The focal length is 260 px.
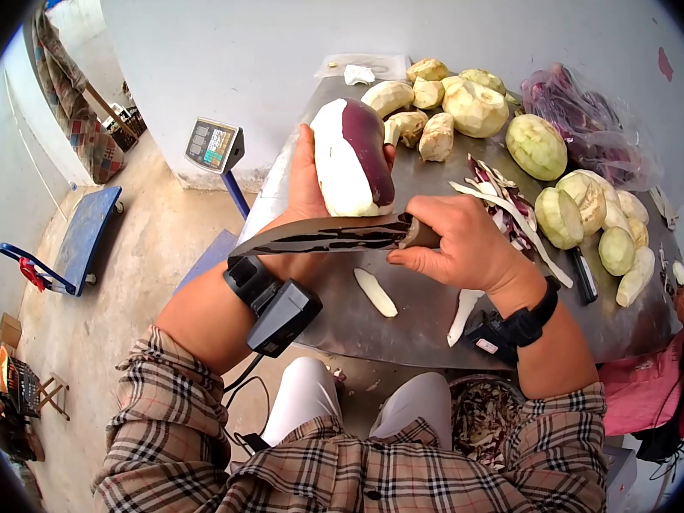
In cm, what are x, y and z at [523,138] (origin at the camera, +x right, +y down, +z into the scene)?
(33.1, -21.6, 35.8)

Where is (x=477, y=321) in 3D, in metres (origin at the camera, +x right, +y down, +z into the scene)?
(0.145, 0.071, 0.249)

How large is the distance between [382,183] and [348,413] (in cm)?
98.1

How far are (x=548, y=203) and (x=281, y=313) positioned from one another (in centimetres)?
38.7

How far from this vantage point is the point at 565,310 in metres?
0.187

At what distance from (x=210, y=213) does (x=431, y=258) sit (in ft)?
4.851

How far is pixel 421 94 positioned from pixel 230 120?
33.61 inches

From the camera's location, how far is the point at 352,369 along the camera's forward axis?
38.21 inches

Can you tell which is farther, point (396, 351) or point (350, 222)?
point (396, 351)

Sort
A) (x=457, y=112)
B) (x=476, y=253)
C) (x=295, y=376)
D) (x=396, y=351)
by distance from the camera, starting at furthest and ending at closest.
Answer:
(x=295, y=376)
(x=457, y=112)
(x=396, y=351)
(x=476, y=253)

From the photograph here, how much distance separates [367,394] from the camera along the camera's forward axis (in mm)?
922

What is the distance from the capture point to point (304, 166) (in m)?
0.236

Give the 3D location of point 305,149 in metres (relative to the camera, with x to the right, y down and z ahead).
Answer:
(-0.036, -0.105, 0.242)

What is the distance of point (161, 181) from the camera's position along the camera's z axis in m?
1.466

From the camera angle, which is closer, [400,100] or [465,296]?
[465,296]

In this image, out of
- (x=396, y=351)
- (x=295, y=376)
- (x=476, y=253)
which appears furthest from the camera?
(x=295, y=376)

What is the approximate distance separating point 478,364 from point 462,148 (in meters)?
0.370

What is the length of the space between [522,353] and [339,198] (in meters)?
0.229

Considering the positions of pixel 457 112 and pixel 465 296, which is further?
pixel 457 112

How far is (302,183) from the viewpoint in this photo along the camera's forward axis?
0.233 metres

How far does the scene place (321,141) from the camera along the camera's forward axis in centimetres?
22.8

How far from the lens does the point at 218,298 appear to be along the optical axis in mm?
207

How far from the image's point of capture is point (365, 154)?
0.199m
